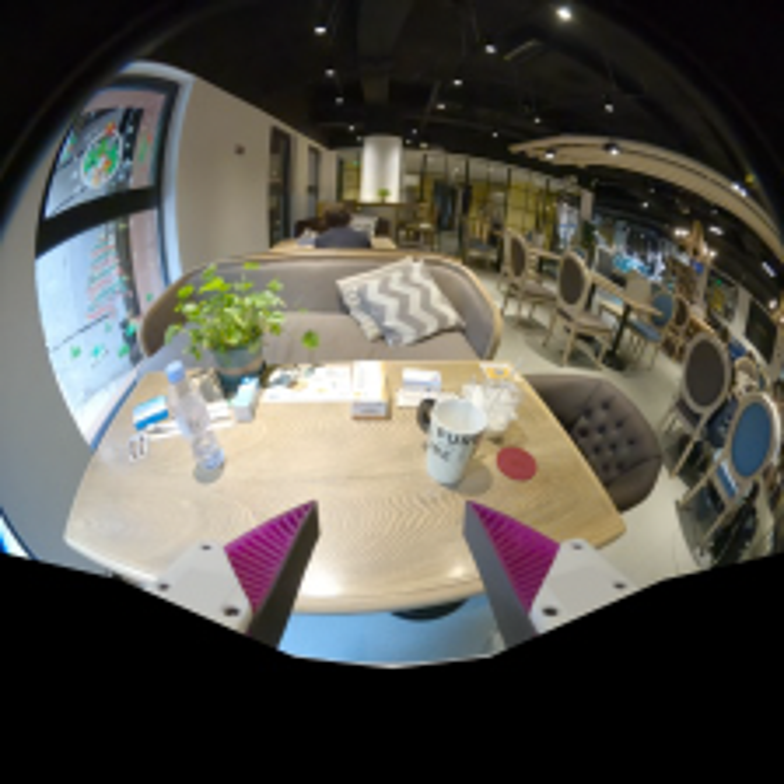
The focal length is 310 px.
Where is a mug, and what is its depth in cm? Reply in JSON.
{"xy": [453, 435], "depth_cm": 45.0}
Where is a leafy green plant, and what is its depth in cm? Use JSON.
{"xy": [225, 316], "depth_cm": 59.9}
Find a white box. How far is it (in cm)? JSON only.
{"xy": [369, 379], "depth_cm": 68.3}
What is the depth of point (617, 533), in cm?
41.1
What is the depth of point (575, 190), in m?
4.891
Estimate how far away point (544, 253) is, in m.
3.365
